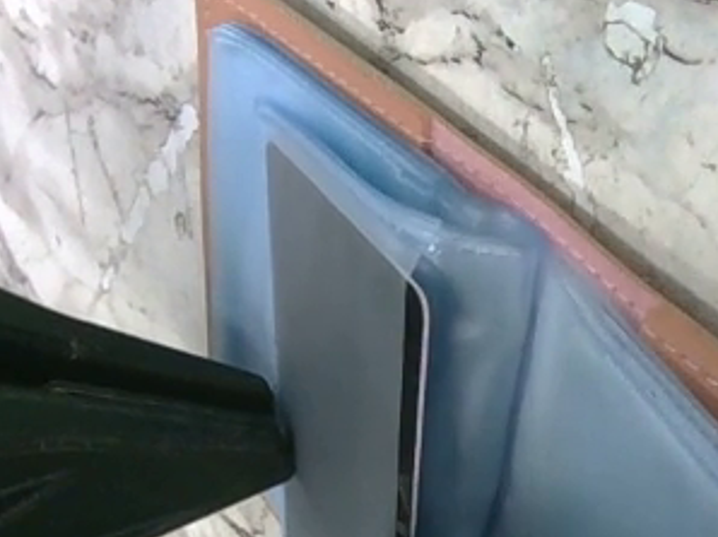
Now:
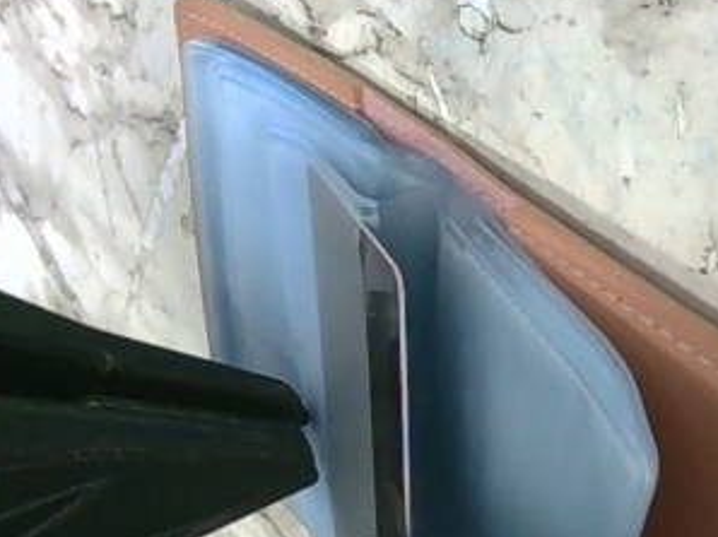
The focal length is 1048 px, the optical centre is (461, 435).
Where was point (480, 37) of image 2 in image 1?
[635, 62]
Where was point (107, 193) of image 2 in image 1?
[77, 174]
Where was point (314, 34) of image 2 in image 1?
[383, 31]
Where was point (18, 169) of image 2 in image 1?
out of view
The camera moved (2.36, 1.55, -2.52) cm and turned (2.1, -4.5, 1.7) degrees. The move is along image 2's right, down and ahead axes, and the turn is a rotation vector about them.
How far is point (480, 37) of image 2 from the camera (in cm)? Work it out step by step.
Same point in image 1: (635, 62)
Lens distortion: small
With the camera's turn undone = (635, 62) rotated by (-2.1, 4.5, -1.7) degrees = (707, 93)
Shift in x = 707 - 480 = 227 px
Pixels from centre = 707 - 461 = 246 px
Depth = (focal length * move right - pixels from centre * move ahead) / shift = (1048 * 2.36 - 246 * (-2.52)) / 227 = (2473.28 - (-619.92)) / 227 = 3093.2 / 227 = 13.6 cm
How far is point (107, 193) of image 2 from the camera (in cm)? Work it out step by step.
Same point in image 1: (77, 174)
Lens distortion: small
With the camera's turn undone = (77, 174) rotated by (-2.1, 4.5, -1.7) degrees = (164, 230)
Shift in x = 164 - 107 = 57 px
Pixels from centre = 164 - 461 = -297 px
Depth = (focal length * move right - pixels from centre * move ahead) / shift = (1048 * 2.36 - (-297) * (-2.52)) / 57 = (2473.28 - 748.44) / 57 = 1724.84 / 57 = 30.3 cm
